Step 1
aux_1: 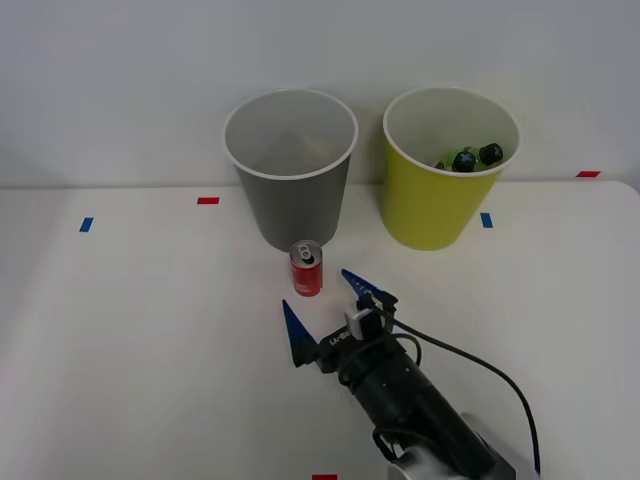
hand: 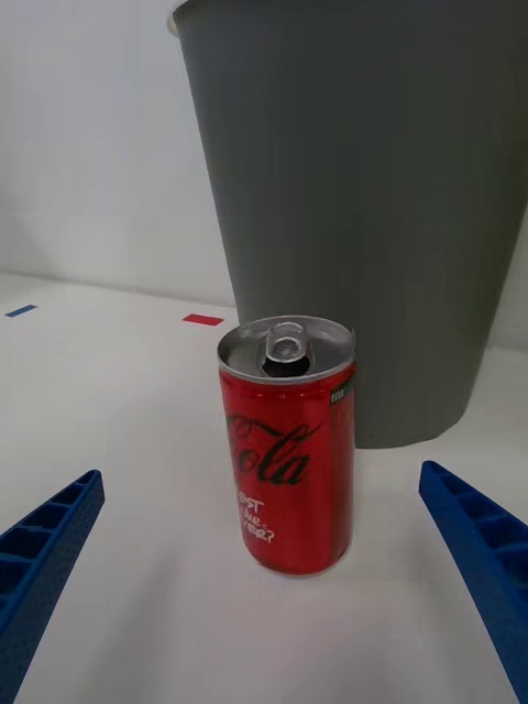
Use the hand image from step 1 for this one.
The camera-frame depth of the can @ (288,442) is 15.2 centimetres.
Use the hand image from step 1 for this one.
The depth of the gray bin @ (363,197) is 18.6 centimetres.
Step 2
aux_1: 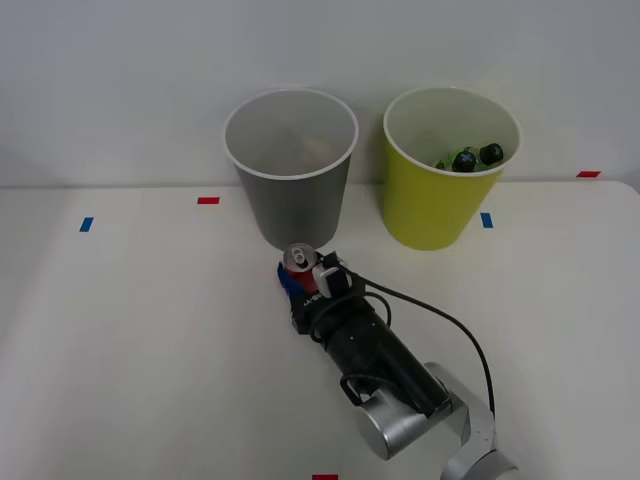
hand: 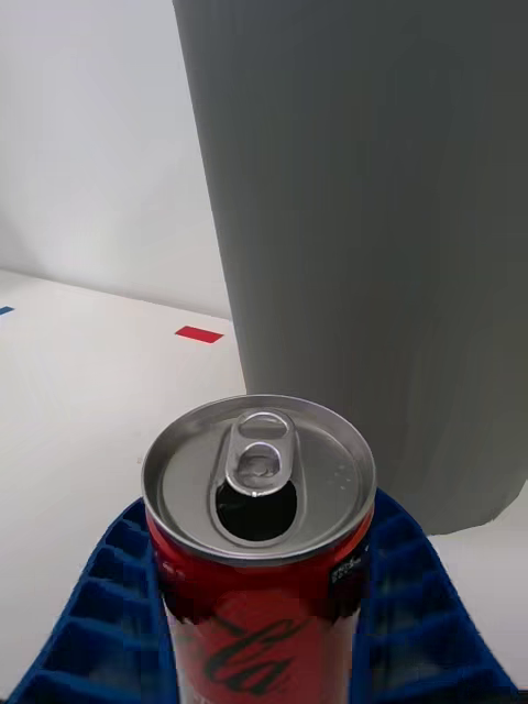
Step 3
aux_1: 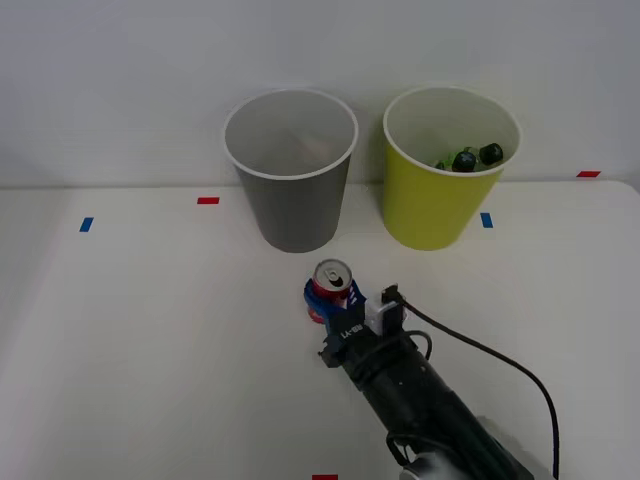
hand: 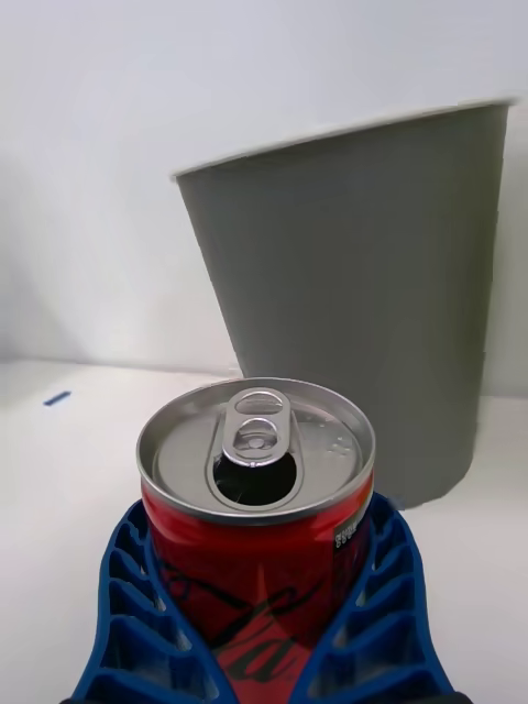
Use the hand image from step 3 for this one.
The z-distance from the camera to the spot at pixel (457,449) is 28.0 centimetres.
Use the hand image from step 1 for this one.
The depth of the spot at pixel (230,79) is 18.4 centimetres.
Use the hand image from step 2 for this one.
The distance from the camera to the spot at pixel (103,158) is 42.5 centimetres.
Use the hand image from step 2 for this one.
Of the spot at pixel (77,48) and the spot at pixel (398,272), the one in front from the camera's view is the spot at pixel (398,272).
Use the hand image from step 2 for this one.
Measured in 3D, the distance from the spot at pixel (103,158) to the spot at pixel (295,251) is 36.3 centimetres.
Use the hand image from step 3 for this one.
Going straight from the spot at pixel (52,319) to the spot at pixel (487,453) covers 63.6 centimetres.
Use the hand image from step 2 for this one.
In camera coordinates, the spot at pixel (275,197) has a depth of 13.9 centimetres.
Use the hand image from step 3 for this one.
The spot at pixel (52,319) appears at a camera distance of 68.6 centimetres.
